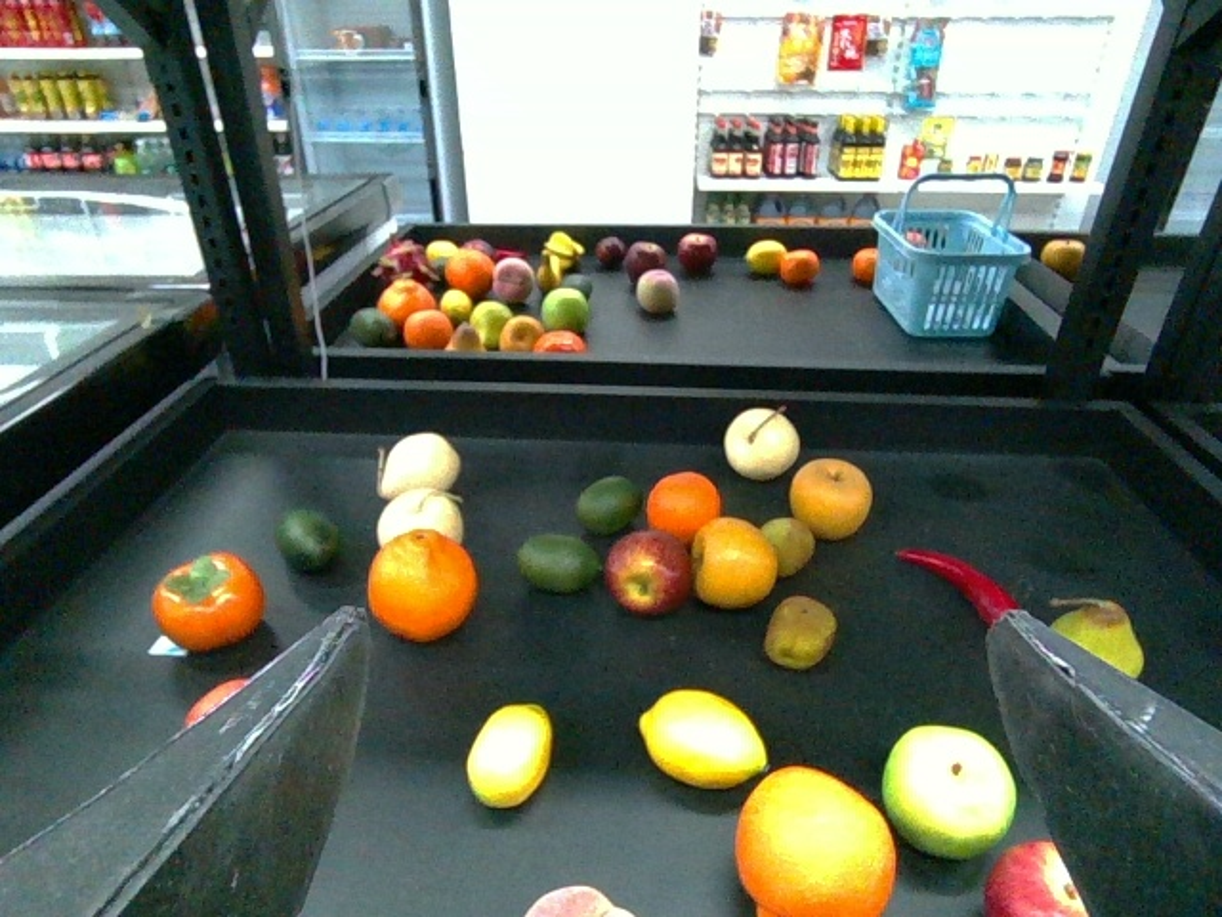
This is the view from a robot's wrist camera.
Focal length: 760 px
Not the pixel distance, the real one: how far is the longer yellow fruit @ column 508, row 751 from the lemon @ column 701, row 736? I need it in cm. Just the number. 13.9
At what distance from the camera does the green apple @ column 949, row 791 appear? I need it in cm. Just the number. 49.3
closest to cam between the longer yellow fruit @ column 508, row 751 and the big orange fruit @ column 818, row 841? big orange fruit
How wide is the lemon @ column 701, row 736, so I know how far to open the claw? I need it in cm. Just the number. 7.5
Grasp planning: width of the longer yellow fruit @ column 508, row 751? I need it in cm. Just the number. 6.1
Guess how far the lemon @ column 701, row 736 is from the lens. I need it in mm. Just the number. 549
